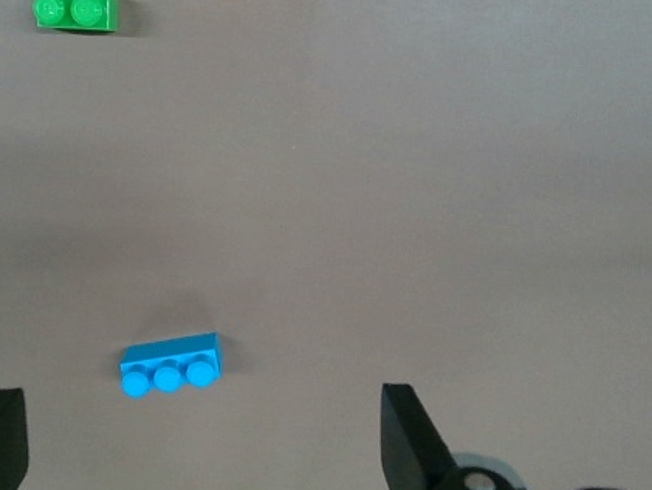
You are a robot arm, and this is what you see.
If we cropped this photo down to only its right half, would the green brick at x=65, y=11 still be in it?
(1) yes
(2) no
(2) no
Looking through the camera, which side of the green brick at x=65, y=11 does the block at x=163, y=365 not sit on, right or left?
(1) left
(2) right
(1) left
